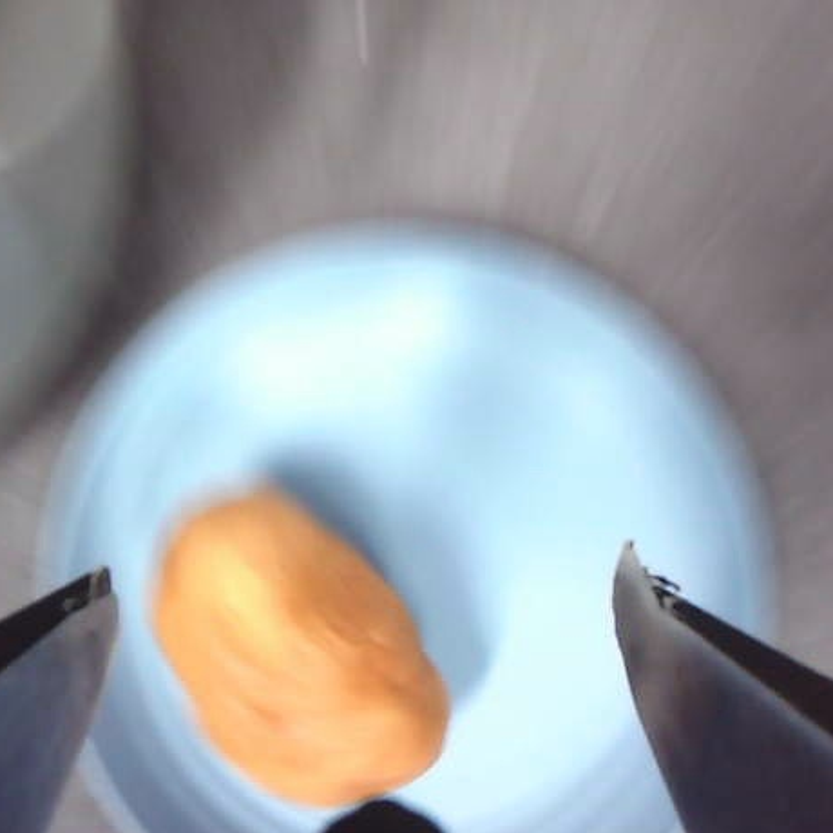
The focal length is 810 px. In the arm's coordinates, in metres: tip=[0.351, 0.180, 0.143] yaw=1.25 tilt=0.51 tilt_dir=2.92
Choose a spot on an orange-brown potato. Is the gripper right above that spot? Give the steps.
Orange-brown potato: at (292, 647)
Going straight down, the gripper lands at: (381, 574)
Gap right in the picture ≈ -0.022 m
Gap up in the picture ≈ -0.018 m
Picture right, in the arm's axes = (cos(yaw), sin(yaw)) = (cos(1.25), sin(1.25)) = (0.315, 0.949)
Picture up, in the arm's axes = (-sin(yaw), cos(yaw)) = (-0.949, 0.315)
Move = gap right × picture right + gap up × picture up = -0.022 × (0.315, 0.949) + (-0.018) × (-0.949, 0.315) = (0.010, -0.027) m
Goal = tip + move = (0.351, 0.180) + (0.010, -0.027) = (0.361, 0.153) m
Length of the move = √(0.010² + (-0.027)²) = 0.029 m
Lined up (within 0.02 m)? 0.029 ≥ 0.02, so no
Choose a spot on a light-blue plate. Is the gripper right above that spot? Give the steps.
Light-blue plate: at (450, 388)
Going straight down, the gripper lands at: (381, 574)
Gap right in the picture ≈ 0.019 m
Gap up in the picture ≈ 0.055 m
Picture right, in the arm's axes = (cos(yaw), sin(yaw)) = (cos(1.25), sin(1.25)) = (0.315, 0.949)
Picture up, in the arm's axes = (-sin(yaw), cos(yaw)) = (-0.949, 0.315)
Move = gap right × picture right + gap up × picture up = 0.019 × (0.315, 0.949) + 0.055 × (-0.949, 0.315) = (-0.046, 0.035) m
Goal = tip + move = (0.351, 0.180) + (-0.046, 0.035) = (0.305, 0.215) m
Length of the move = √((-0.046)² + 0.035²) = 0.058 m
Lined up (within 0.02 m)? 0.058 ≥ 0.02, so no
